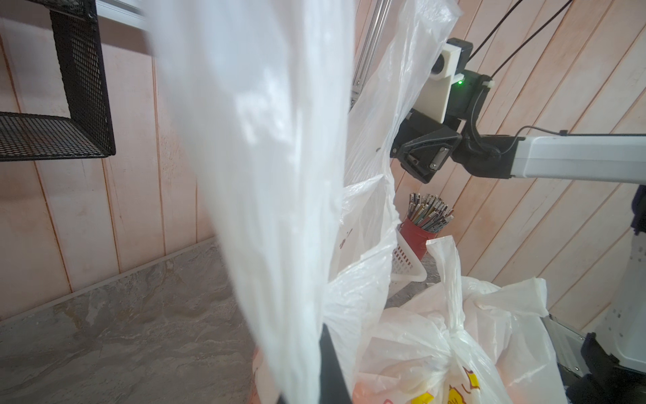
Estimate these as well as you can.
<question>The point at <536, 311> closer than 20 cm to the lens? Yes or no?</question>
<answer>no</answer>
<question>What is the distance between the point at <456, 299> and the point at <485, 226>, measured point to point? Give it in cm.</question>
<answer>About 50.5 cm apart.</answer>
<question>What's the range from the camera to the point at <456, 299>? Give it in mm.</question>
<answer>Maybe 317 mm.</answer>
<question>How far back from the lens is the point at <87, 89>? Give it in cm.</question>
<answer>Close to 20.9 cm.</answer>
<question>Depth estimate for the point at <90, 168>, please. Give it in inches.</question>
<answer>Approximately 12.5 in.</answer>
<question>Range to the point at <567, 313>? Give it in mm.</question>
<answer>I'd say 640 mm.</answer>
